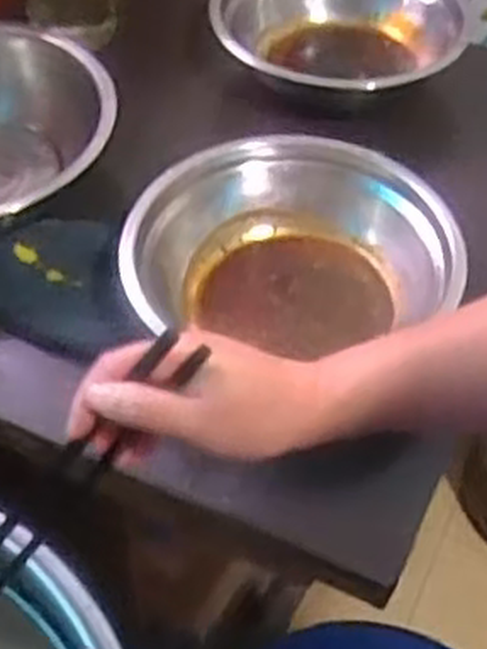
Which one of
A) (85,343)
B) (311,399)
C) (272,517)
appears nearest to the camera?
(311,399)

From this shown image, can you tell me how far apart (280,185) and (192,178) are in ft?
0.261

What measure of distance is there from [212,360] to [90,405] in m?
0.067

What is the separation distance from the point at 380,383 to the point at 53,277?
14.34 inches

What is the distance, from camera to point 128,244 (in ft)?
2.369

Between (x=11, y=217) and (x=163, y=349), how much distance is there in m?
0.318

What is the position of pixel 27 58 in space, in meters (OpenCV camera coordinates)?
(-0.192, -0.238, 0.868)

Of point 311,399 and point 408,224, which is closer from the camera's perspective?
point 311,399

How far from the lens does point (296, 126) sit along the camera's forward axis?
944 mm

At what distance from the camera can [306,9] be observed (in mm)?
988

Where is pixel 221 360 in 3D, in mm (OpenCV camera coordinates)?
(-11, 17, 494)

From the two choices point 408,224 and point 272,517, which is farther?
point 408,224

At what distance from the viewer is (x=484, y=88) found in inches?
37.53

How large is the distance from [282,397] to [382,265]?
0.310 meters

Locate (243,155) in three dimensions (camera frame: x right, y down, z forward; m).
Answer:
(0.000, -0.138, 0.790)

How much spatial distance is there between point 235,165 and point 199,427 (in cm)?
34.7

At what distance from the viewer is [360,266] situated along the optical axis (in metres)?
0.794

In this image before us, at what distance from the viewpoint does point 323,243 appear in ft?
2.642

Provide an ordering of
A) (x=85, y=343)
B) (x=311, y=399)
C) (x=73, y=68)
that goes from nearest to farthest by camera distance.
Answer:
(x=311, y=399), (x=85, y=343), (x=73, y=68)

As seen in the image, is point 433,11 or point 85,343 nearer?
point 85,343

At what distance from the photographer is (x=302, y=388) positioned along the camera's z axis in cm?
50.0

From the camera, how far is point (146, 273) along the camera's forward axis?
0.717 m

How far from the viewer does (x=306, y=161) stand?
80.3 centimetres
